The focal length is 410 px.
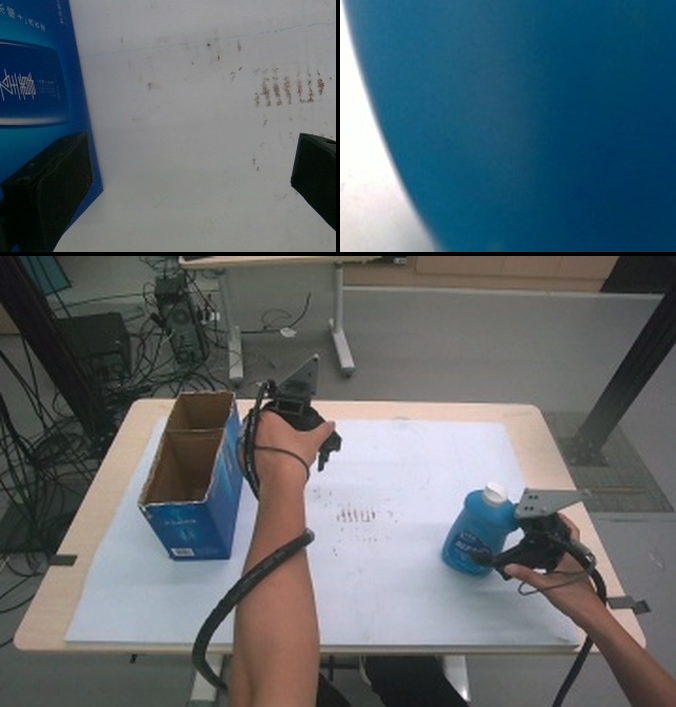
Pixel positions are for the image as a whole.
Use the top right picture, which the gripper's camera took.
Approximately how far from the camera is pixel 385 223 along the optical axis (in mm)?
174

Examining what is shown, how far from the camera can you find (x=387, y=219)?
0.572 ft

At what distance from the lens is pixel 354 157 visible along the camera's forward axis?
19.0 centimetres

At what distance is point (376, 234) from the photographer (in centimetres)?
17.1

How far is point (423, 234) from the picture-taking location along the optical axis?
0.564 feet

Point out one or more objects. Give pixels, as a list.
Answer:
- blue bottle (634, 96)

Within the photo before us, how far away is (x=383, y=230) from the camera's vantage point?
0.563 ft

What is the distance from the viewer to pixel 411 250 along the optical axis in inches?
6.61
